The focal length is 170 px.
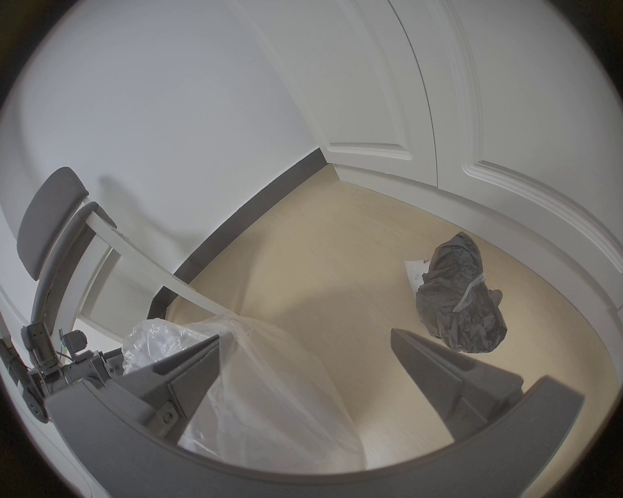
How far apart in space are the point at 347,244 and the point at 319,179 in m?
0.428

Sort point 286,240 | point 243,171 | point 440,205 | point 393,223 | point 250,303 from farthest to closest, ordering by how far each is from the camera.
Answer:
point 243,171 > point 286,240 > point 250,303 > point 393,223 > point 440,205

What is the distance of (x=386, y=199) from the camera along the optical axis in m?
0.432

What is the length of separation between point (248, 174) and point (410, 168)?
59.7 cm

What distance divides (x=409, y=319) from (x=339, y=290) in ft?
0.477

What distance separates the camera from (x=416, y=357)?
0.212ft

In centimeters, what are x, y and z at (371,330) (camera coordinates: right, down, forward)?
(10.0, 13.5, 25.8)

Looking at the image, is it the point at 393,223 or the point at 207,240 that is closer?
the point at 393,223

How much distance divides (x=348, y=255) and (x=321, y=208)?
22.9 cm

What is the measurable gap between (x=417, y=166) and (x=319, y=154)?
1.858ft

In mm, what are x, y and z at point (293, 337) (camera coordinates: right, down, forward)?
(-38, 176, 317)

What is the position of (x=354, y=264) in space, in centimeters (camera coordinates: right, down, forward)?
(9.3, 3.1, 35.6)

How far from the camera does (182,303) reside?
2.098 feet

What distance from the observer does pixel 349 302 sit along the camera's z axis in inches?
12.16

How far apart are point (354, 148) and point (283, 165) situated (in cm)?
39.5

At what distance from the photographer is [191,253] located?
67.1 centimetres

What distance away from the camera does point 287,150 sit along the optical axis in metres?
0.657

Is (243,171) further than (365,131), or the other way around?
(243,171)

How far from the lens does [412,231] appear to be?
0.333 metres

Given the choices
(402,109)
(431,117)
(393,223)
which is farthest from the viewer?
(393,223)

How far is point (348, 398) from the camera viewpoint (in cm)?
20.5

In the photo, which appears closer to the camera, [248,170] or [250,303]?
[250,303]

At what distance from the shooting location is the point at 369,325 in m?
0.265
